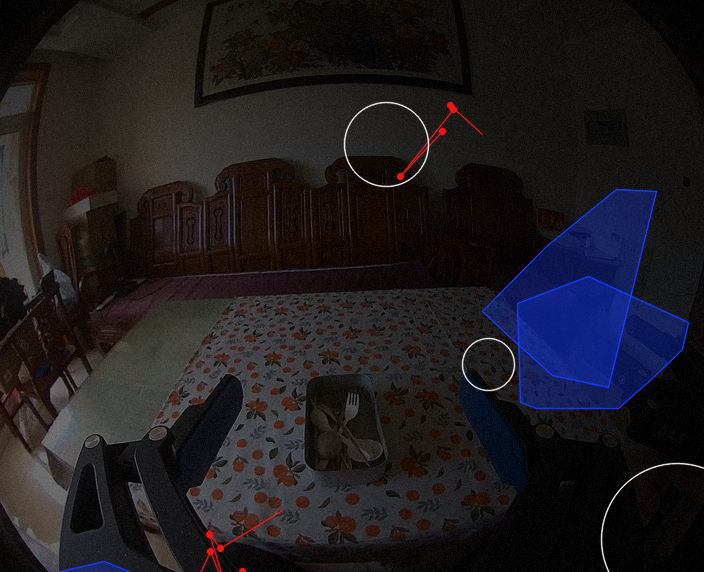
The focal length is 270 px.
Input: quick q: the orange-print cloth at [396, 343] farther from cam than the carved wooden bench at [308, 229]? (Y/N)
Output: N
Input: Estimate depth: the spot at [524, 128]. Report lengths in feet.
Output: Approximately 4.4 ft
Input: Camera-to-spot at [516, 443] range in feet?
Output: Approximately 0.2 ft
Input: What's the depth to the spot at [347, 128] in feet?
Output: Approximately 4.5 ft
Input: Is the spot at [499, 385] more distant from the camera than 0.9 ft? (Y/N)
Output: Y
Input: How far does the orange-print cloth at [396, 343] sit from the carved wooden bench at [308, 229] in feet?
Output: Approximately 3.5 ft
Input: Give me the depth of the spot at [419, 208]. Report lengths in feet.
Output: Approximately 5.0 ft
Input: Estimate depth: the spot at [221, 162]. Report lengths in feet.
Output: Approximately 4.7 ft
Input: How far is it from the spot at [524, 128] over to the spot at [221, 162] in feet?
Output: Approximately 6.8 ft
